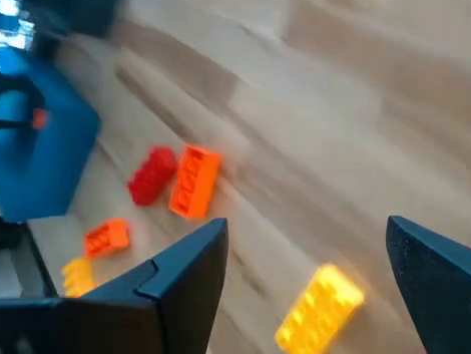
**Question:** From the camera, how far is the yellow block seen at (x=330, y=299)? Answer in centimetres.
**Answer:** 21.5 cm

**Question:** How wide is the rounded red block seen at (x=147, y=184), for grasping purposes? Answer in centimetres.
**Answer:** 3.2 cm

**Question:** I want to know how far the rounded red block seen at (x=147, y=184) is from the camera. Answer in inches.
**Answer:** 13.2 in

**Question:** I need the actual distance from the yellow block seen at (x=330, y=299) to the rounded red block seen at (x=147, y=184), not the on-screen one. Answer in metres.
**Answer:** 0.220 m

